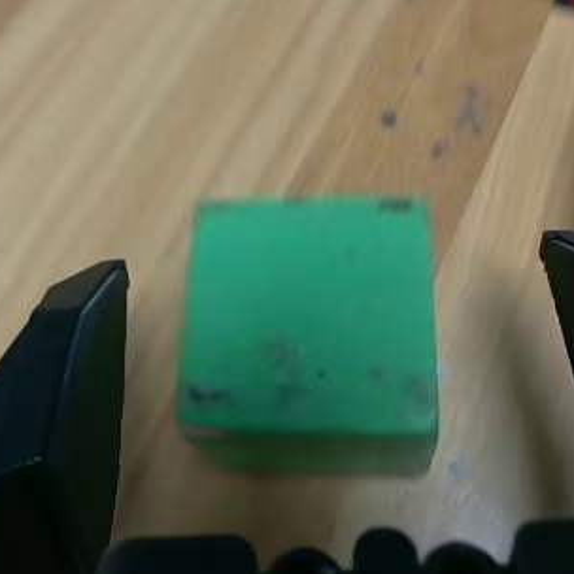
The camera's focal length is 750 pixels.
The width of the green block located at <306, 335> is 0.042 metres.
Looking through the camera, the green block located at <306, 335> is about 0.122 metres away.
